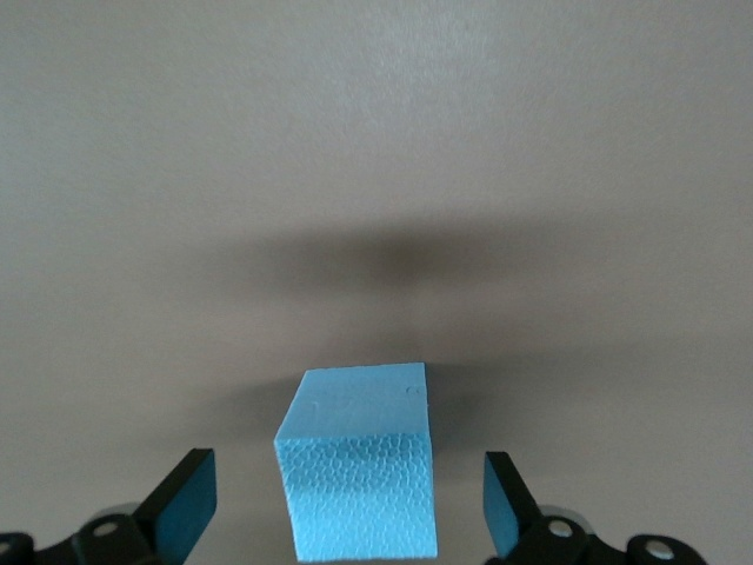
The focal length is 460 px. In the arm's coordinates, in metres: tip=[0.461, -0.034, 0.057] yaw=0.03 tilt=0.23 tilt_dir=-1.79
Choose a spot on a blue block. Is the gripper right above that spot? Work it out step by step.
Blue block: pixel (351, 441)
Going straight down, the gripper lands at: (351, 460)
Error right in the picture ≈ 0.001 m
Error up in the picture ≈ 0.013 m
Picture right, in the arm's axes = (cos(yaw), sin(yaw)) = (cos(0.03), sin(0.03)) = (1.000, 0.030)
Picture up, in the arm's axes = (-sin(yaw), cos(yaw)) = (-0.030, 1.000)
Move = error right · picture right + error up · picture up = 0.001 · (1.000, 0.030) + 0.013 · (-0.030, 1.000) = (0.001, 0.013) m
Target = tip + move = (0.461, -0.034) + (0.001, 0.013) = (0.462, -0.021) m
Length of the move = √(0.001² + 0.013²) = 0.013 m
Lined up (within 0.02 m)? 0.013 < 0.02, so yes
